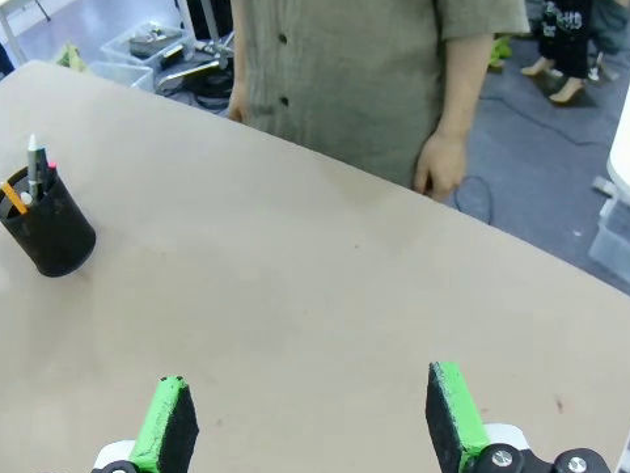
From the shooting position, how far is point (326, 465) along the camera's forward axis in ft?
1.075

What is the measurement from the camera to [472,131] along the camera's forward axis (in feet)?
6.259

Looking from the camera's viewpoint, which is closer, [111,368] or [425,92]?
[111,368]

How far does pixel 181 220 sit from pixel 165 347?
0.152 m

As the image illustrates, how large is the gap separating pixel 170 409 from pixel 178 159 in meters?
0.493

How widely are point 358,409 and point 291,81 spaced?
1.533ft

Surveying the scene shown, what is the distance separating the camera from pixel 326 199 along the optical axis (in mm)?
500

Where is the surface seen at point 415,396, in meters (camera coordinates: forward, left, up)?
(0.357, -0.081, -0.125)

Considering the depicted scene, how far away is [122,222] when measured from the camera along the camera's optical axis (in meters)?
0.509

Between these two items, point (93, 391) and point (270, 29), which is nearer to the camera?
point (93, 391)

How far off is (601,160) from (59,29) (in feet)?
13.153

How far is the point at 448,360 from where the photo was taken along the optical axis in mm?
374

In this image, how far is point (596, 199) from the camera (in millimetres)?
1623

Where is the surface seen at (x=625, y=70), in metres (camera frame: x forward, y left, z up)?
(2.236, -1.791, 1.004)

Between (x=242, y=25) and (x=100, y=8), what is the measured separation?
3.753 meters

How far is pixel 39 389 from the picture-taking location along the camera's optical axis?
15.06 inches

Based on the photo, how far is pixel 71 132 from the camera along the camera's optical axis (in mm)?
645

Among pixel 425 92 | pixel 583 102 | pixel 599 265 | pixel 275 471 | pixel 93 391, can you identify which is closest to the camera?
pixel 275 471

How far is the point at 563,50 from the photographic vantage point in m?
1.891

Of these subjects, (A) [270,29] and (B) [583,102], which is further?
(B) [583,102]

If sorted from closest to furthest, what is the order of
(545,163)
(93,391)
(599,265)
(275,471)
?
(275,471) < (93,391) < (599,265) < (545,163)

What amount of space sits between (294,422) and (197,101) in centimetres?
212.9

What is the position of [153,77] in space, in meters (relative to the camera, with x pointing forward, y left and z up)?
(2.243, 0.808, 0.818)
